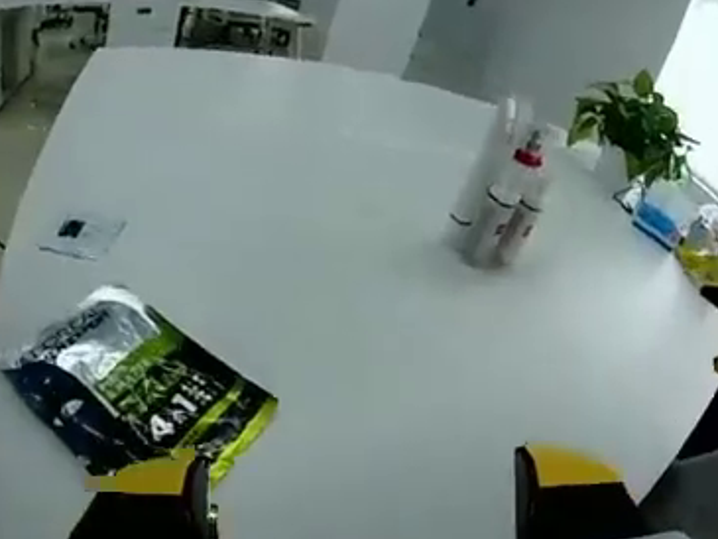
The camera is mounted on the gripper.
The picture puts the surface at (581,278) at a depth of 522mm.
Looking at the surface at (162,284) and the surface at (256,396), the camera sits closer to the surface at (256,396).
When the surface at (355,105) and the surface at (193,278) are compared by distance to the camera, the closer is the surface at (193,278).
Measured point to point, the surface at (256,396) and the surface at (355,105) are 708mm apart.
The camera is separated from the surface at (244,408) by 235mm.
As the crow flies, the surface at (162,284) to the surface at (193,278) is 26mm.
